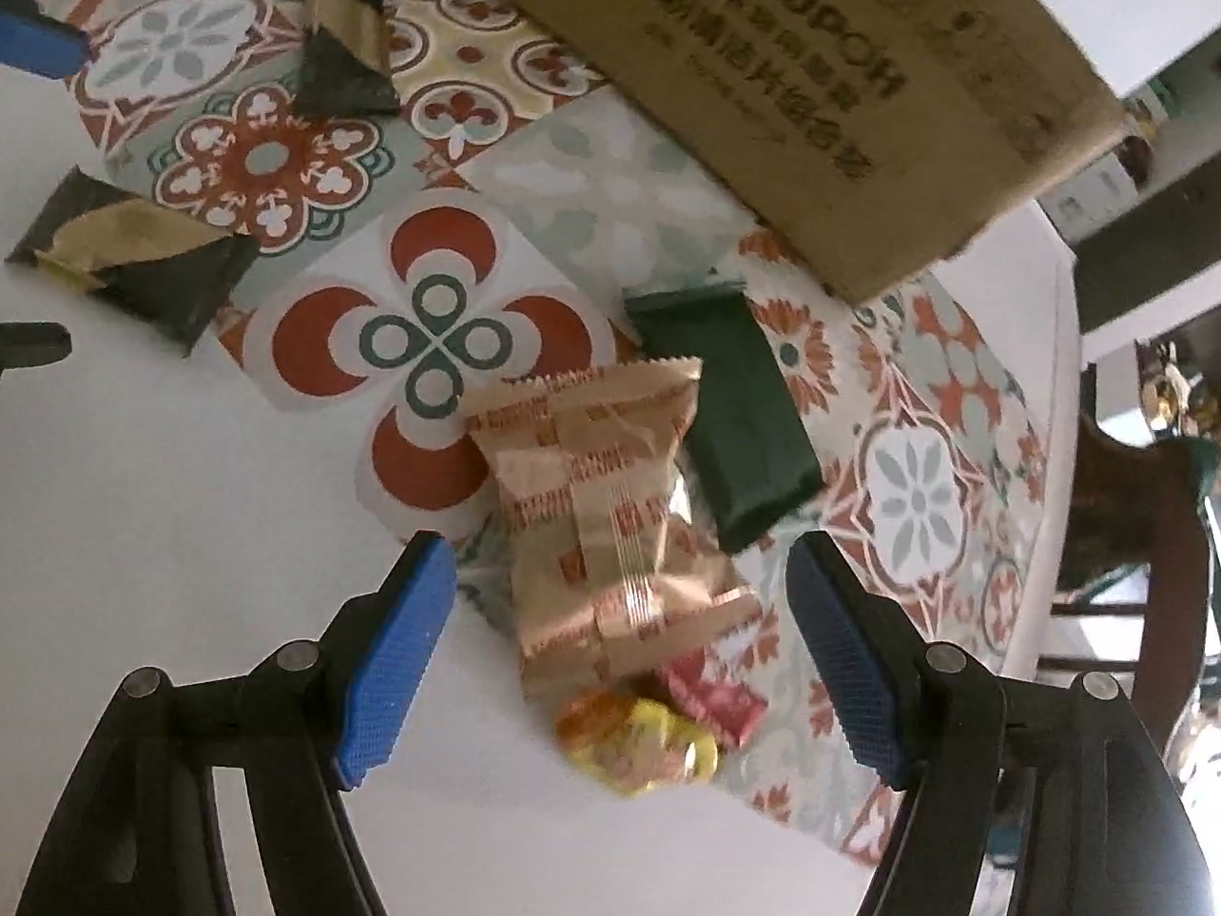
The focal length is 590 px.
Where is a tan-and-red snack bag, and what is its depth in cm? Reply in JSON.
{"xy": [602, 515], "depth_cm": 13.6}
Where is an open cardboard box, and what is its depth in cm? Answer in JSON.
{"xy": [803, 40], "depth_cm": 17.4}
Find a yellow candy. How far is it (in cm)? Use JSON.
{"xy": [640, 749], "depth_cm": 13.0}
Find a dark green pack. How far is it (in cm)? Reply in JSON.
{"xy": [730, 411], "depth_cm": 18.9}
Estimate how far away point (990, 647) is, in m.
0.224
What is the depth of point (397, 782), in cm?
11.8
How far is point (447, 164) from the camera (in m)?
0.190
